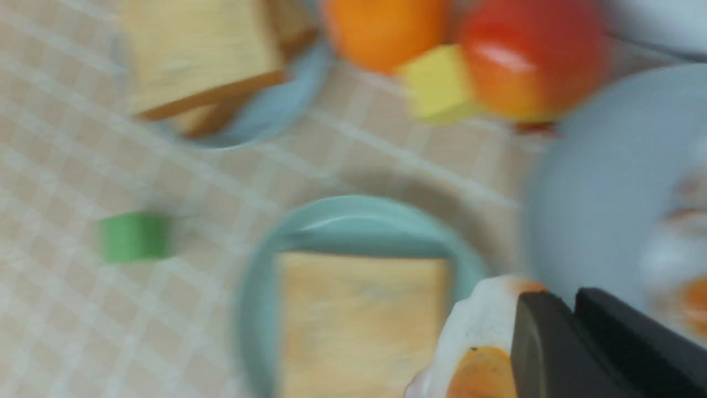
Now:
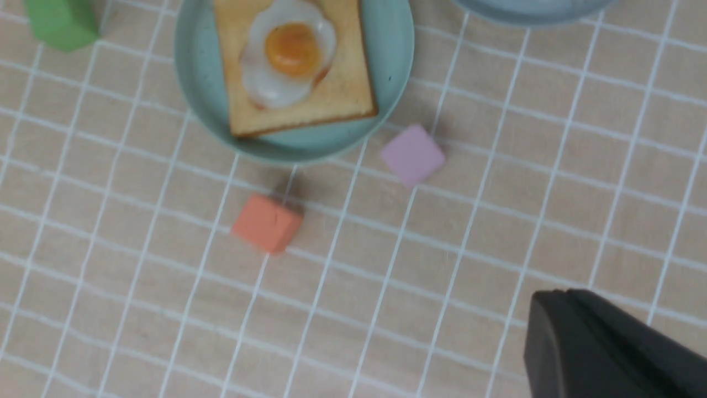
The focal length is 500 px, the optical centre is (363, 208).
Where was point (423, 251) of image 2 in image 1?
out of view
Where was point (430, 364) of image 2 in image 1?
out of view
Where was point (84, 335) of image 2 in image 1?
out of view
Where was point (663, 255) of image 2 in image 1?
out of view
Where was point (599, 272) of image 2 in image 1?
out of view
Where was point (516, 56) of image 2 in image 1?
out of view
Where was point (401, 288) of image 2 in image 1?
out of view
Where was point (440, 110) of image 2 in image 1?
out of view
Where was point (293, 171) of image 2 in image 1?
out of view
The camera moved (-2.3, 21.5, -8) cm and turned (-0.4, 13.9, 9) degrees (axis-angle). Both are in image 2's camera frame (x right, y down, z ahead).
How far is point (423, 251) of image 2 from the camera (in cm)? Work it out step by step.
Match in image 1: out of view, so can't triangulate
Depth by eye ≈ 39.1 cm
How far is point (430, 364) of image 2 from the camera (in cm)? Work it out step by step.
Match in image 1: out of view, so can't triangulate
Depth by eye ≈ 38.5 cm
